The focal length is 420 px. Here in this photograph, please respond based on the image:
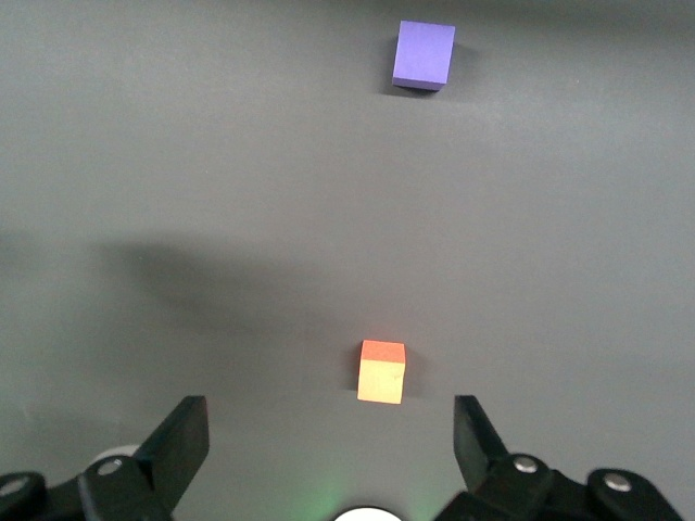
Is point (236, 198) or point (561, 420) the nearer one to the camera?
point (236, 198)

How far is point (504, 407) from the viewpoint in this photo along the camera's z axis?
0.63 meters

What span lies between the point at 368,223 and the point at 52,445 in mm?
667

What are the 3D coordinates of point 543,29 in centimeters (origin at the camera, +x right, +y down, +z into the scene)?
(23.4, -28.2, 50.5)

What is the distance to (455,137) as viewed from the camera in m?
0.54

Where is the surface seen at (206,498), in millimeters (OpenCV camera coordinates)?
(-247, 408, 718)

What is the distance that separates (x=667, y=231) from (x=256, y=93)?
571 mm

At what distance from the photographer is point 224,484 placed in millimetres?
708

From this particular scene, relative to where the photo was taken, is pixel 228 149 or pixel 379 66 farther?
pixel 228 149

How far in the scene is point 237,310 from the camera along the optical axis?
62.9 centimetres

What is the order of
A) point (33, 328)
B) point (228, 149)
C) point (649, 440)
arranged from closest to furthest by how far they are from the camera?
point (228, 149) → point (649, 440) → point (33, 328)

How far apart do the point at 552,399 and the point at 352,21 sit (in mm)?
595

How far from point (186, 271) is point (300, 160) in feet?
0.78

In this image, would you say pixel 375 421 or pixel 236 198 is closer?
pixel 236 198

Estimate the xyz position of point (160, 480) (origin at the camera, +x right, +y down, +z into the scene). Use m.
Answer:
(-0.053, 0.061, 0.116)

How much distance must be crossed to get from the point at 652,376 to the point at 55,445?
960 mm

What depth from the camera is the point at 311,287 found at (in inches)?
24.01

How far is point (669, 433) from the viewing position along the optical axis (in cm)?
61.6

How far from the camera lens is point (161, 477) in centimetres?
11.7

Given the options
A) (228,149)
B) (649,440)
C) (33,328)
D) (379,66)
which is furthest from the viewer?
(33,328)

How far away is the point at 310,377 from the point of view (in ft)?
2.12

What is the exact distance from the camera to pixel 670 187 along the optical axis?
0.54 metres

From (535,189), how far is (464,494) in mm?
533
